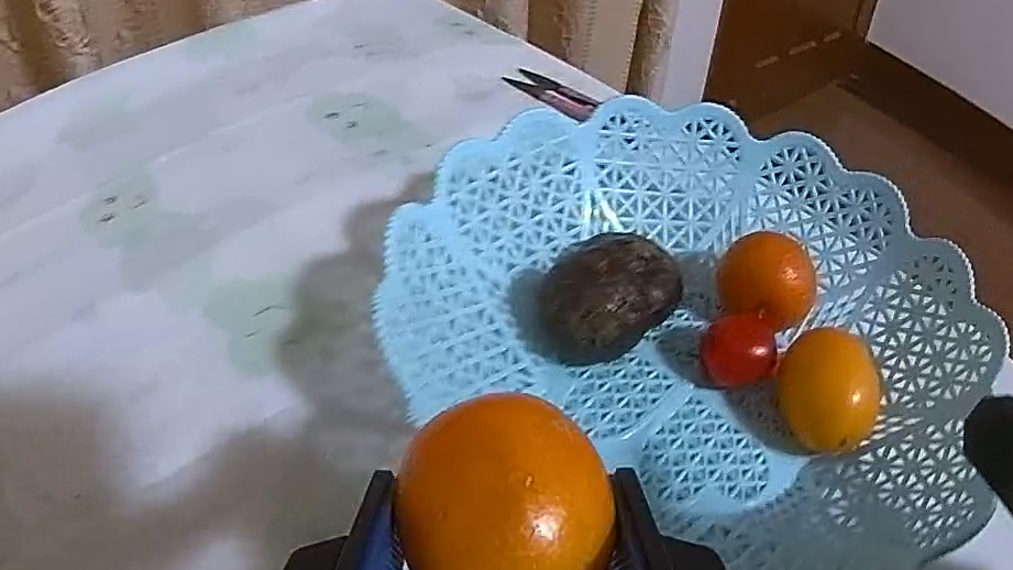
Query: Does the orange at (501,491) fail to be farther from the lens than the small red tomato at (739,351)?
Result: yes
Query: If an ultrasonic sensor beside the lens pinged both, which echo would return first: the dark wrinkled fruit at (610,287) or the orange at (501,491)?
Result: the orange
